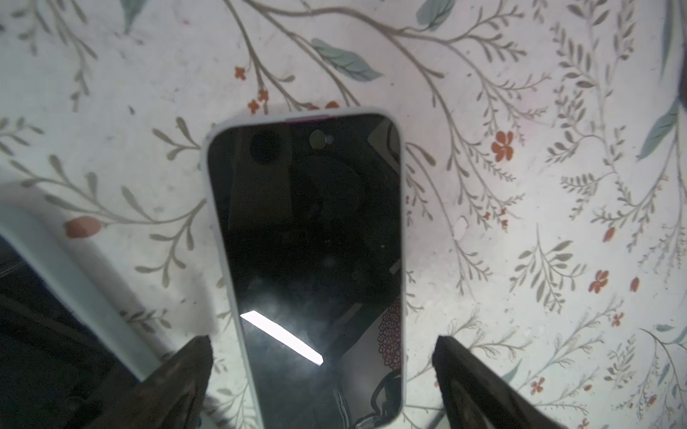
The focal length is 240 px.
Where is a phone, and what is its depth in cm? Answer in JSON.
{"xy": [304, 182], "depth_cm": 8.8}
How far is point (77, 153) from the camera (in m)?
0.08
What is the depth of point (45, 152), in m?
0.08
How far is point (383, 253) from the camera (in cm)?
10.3
